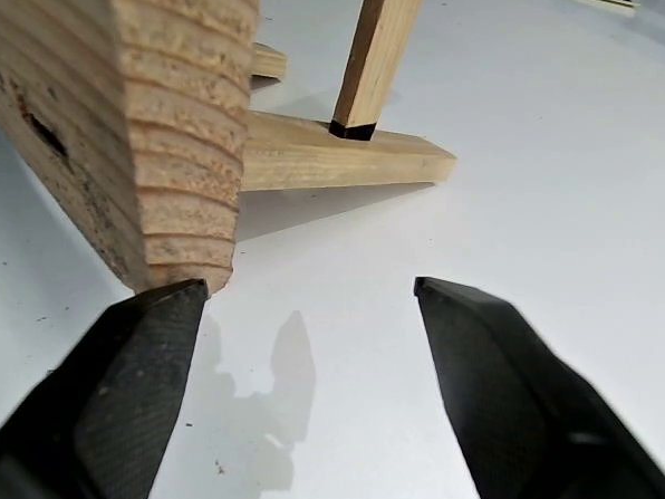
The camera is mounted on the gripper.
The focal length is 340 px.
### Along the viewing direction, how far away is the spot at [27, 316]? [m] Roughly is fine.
Roughly 0.17 metres.

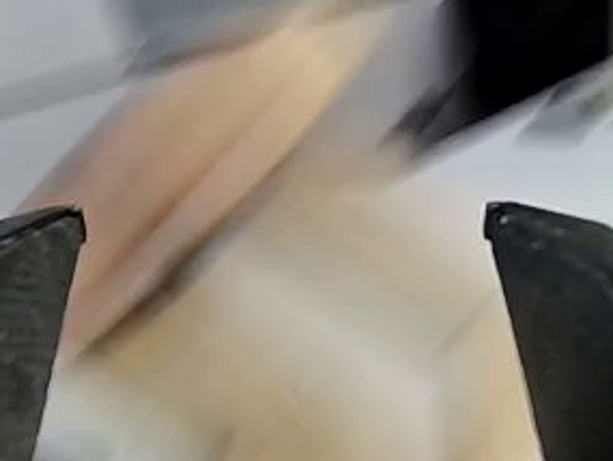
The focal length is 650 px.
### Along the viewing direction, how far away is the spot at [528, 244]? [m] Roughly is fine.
Roughly 0.09 metres.

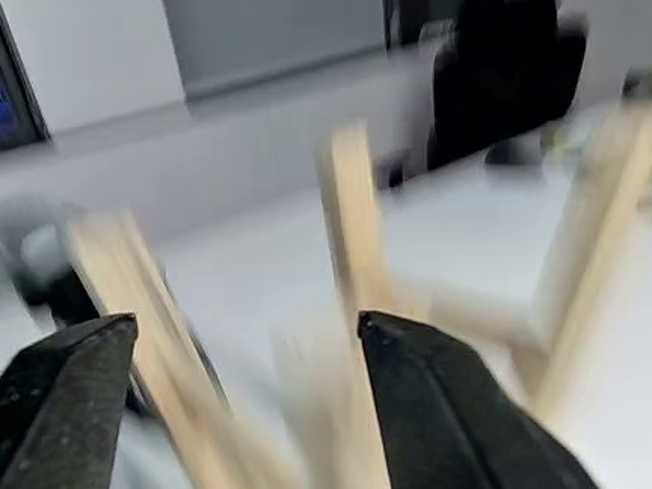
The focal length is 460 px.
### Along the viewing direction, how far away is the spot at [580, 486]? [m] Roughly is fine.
Roughly 0.06 metres.

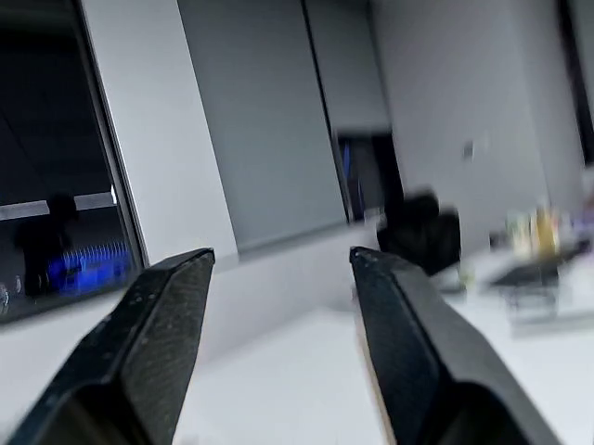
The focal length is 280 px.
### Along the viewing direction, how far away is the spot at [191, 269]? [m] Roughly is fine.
Roughly 0.08 metres.

